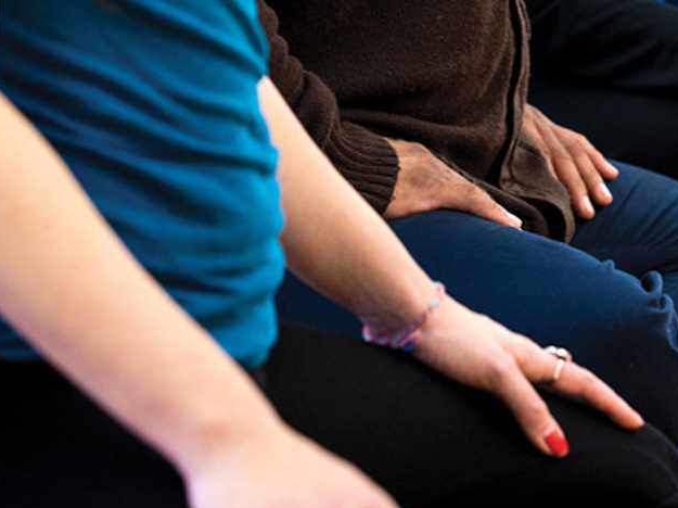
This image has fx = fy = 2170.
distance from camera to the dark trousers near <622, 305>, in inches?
71.9 inches
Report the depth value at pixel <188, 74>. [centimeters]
145.3 centimeters
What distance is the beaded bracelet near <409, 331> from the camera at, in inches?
63.9 inches
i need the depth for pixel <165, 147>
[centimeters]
144.4 centimeters
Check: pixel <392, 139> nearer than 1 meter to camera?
no
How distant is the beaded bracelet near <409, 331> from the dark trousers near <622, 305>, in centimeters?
27.0 centimeters
